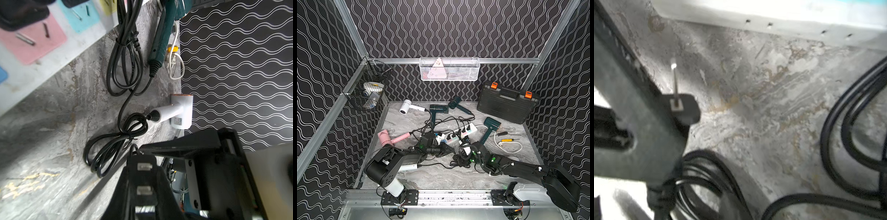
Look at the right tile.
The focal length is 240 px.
The spot at pixel 766,177 and the spot at pixel 676,37: distance? Give it in cm. ~10.4 cm
Please compute the straight-line distance between the spot at pixel 691,205 and the spot at pixel 783,20. Give it in cm. ~11.7 cm
camera to the spot at pixel 783,20 distance pls
Give it in cm. ~14.8 cm
If I'm looking through this camera, how far away is the spot at pixel 691,205? Give it in cm. ~15.8 cm
